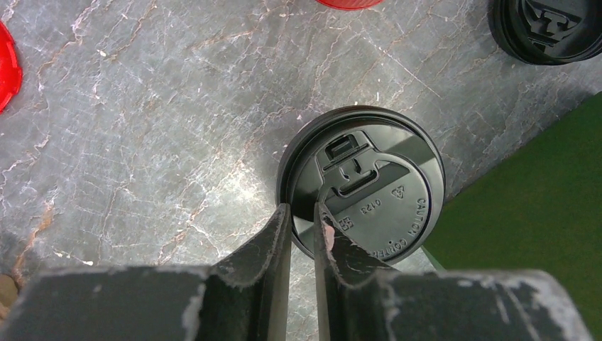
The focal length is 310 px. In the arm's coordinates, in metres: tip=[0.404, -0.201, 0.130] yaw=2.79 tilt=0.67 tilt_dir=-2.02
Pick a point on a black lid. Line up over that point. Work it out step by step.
Black lid: at (546, 31)
Where the gripper would land: (292, 163)
Gap right in the picture ~ 0.193 m
Gap up in the picture ~ 0.104 m
Picture right, in the arm's axes = (cos(yaw), sin(yaw)) = (cos(2.79), sin(2.79)) = (-0.939, 0.344)
Picture up, in the arm's axes = (-sin(yaw), cos(yaw)) = (-0.344, -0.939)
Move = gap right * picture right + gap up * picture up = 0.193 * (-0.939, 0.344) + 0.104 * (-0.344, -0.939) = (-0.217, -0.031) m
Target = tip + move = (0.404, -0.201) + (-0.217, -0.031) = (0.187, -0.232) m
Distance to move = sqrt((-0.217)**2 + (-0.031)**2) = 0.219 m
Lined up to begin with (within 0.02 m)? 0.219 >= 0.02, so no
